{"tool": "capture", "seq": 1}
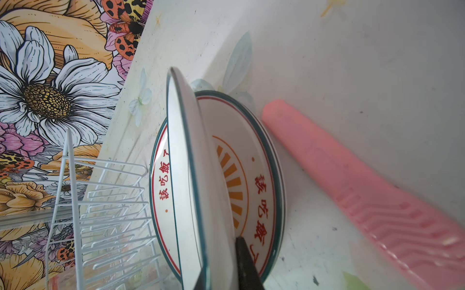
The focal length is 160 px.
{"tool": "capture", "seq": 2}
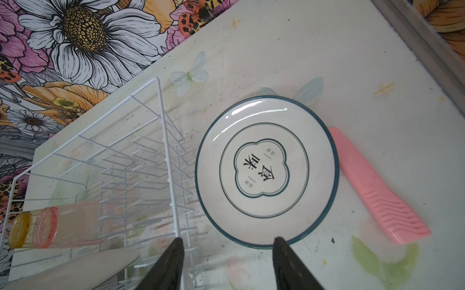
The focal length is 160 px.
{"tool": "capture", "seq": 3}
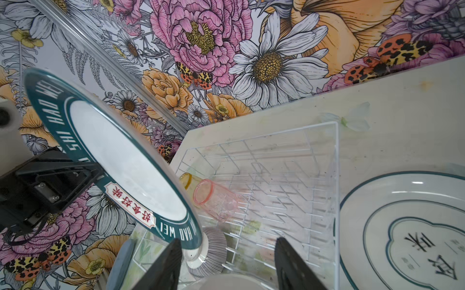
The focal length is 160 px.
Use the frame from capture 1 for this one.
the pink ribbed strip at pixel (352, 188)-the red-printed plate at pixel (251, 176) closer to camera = The pink ribbed strip.
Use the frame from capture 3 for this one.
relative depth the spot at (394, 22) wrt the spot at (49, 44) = -29 centimetres.
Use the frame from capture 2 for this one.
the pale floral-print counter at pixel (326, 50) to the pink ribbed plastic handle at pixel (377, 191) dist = 21 centimetres.
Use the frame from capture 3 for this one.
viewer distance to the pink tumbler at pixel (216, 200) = 38 centimetres.
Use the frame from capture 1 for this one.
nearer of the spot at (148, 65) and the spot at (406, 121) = The spot at (406, 121).
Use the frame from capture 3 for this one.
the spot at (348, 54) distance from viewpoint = 40 centimetres.
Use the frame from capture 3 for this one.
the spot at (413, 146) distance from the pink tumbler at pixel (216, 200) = 38 centimetres.
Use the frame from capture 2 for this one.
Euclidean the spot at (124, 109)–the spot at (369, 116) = 54 centimetres.
